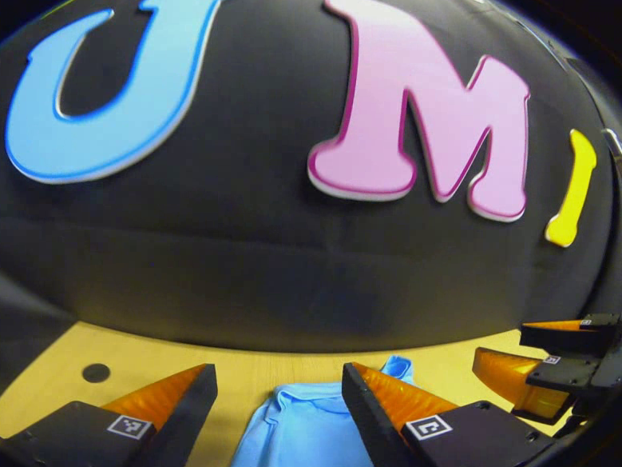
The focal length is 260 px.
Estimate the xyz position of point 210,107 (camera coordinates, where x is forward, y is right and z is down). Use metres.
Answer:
(0.189, -0.084, -0.129)

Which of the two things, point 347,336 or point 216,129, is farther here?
point 347,336

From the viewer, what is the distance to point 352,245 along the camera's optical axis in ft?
0.898

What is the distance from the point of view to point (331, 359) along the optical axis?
38.9 centimetres

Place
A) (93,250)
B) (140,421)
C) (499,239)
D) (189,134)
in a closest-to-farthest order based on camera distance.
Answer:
(140,421) → (189,134) → (93,250) → (499,239)

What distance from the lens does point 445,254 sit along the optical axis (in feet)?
0.986

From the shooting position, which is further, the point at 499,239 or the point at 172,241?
the point at 499,239

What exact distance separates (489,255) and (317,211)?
27.7 cm

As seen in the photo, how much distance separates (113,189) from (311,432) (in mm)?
391

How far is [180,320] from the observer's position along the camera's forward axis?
1.023 feet

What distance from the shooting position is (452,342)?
43.1 centimetres

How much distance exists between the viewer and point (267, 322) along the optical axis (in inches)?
12.89

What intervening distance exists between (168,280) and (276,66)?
0.944 ft

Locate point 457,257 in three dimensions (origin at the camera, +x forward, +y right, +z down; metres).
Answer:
(0.306, 0.201, 0.031)

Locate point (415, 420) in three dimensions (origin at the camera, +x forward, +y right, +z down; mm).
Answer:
(65, 43, 76)

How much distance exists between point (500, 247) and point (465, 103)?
0.775 feet

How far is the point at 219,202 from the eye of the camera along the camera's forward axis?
23.0cm

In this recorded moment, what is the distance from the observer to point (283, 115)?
8.04 inches

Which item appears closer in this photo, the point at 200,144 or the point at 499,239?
the point at 200,144

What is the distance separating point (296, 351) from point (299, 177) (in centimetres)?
31.0

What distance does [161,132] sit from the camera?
0.602 feet

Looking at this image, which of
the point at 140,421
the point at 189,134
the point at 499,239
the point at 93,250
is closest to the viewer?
the point at 140,421

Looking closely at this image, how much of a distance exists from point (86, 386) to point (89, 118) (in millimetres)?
406
